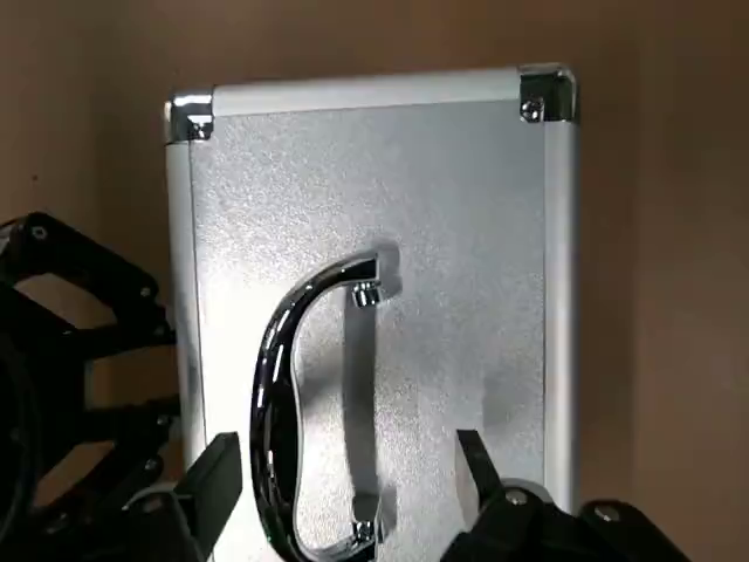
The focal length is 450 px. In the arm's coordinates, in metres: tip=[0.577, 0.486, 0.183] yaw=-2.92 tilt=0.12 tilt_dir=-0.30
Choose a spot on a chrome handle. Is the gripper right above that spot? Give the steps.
Chrome handle: at (279, 397)
Going straight down, the gripper lands at: (360, 419)
Gap right in the picture ≈ -0.023 m
Gap up in the picture ≈ 0.017 m
Picture right, in the arm's axes = (cos(yaw), sin(yaw)) = (cos(-2.92), sin(-2.92)) = (-0.976, -0.220)
Picture up, in the arm's axes = (-sin(yaw), cos(yaw)) = (0.220, -0.976)
Move = gap right × picture right + gap up × picture up = -0.023 × (-0.976, -0.220) + 0.017 × (0.220, -0.976) = (0.026, -0.012) m
New position = tip + move = (0.577, 0.486) + (0.026, -0.012) = (0.603, 0.474) m
Distance to move = √(0.026² + (-0.012)²) = 0.029 m
Lined up (within 0.02 m)? 0.029 ≥ 0.02, so no
